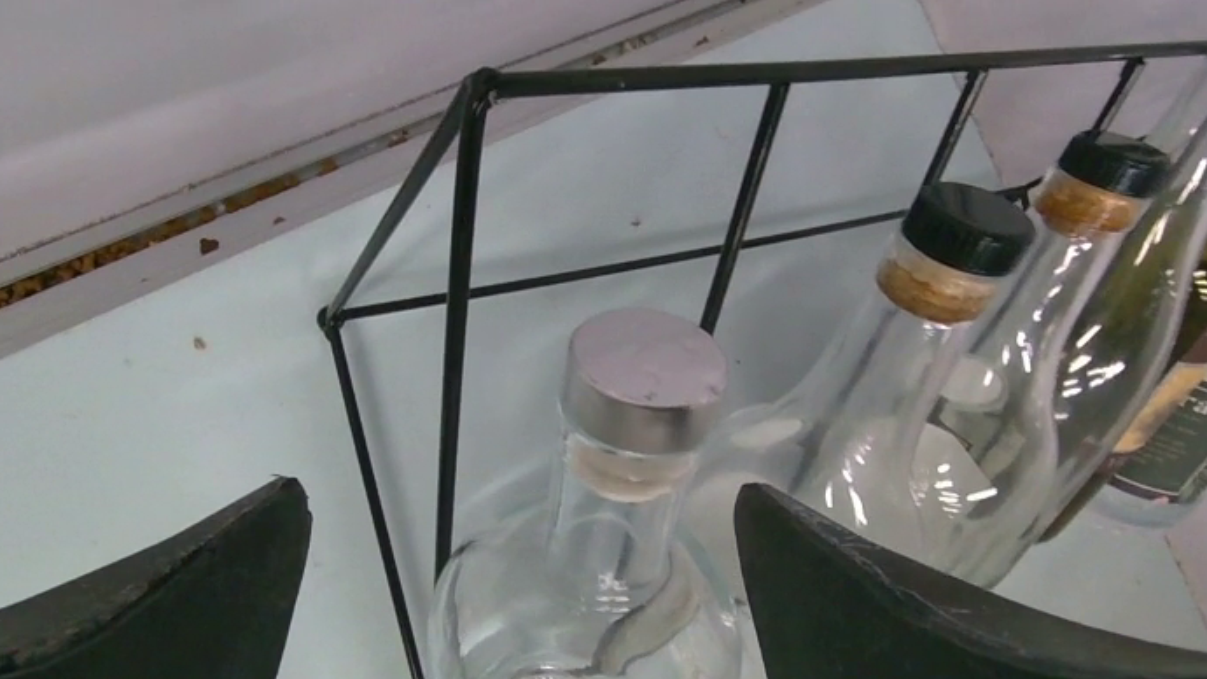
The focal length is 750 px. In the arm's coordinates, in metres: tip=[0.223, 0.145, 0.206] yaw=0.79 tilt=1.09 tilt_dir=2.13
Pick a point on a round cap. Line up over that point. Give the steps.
Round cap: at (648, 364)
Where the gripper would land: (337, 517)
Gap right in the image ≈ 0.021 m
Gap up in the image ≈ 0.025 m
Image right, in the arm's axes = (cos(yaw), sin(yaw)) = (cos(0.79), sin(0.79)) = (0.704, 0.710)
Image up, in the arm's axes = (-sin(yaw), cos(yaw)) = (-0.710, 0.704)
Move = gap right · image right + gap up · image up = 0.021 · (0.704, 0.710) + 0.025 · (-0.710, 0.704) = (-0.003, 0.033) m
Goal = tip + move = (0.223, 0.145) + (-0.003, 0.033) = (0.220, 0.178) m
Distance to move = √((-0.003)² + 0.033²) = 0.033 m
Lined up already (within 0.02 m)? 0.033 ≥ 0.02, so no
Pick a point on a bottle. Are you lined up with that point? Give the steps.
Bottle: at (585, 646)
Where the gripper would land: (337, 517)
Gap right in the image ≈ 0.036 m
Gap up in the image ≈ -0.036 m
Image right, in the arm's axes = (cos(yaw), sin(yaw)) = (cos(0.79), sin(0.79)) = (0.704, 0.710)
Image up, in the arm's axes = (-sin(yaw), cos(yaw)) = (-0.710, 0.704)
Move = gap right · image right + gap up · image up = 0.036 · (0.704, 0.710) + (-0.036) · (-0.710, 0.704) = (0.051, 0.000) m
Goal = tip + move = (0.223, 0.145) + (0.051, 0.000) = (0.274, 0.145) m
Distance to move = √(0.051² + 0.000²) = 0.051 m
Lined up (within 0.02 m)? 0.051 ≥ 0.02, so no
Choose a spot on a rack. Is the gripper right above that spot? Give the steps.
Rack: at (492, 86)
Where the gripper would land: (337, 517)
Gap right in the image ≈ -0.010 m (as if seen from straight overhead; perspective puts the point's pixel right of the landing spot)
Gap up in the image ≈ 0.079 m
Image right, in the arm's axes = (cos(yaw), sin(yaw)) = (cos(0.79), sin(0.79)) = (0.704, 0.710)
Image up, in the arm's axes = (-sin(yaw), cos(yaw)) = (-0.710, 0.704)
Move = gap right · image right + gap up · image up = -0.010 · (0.704, 0.710) + 0.079 · (-0.710, 0.704) = (-0.063, 0.049) m
Goal = tip + move = (0.223, 0.145) + (-0.063, 0.049) = (0.160, 0.194) m
Distance to move = √((-0.063)² + 0.049²) = 0.080 m
Lined up (within 0.02 m)? 0.080 ≥ 0.02, so no
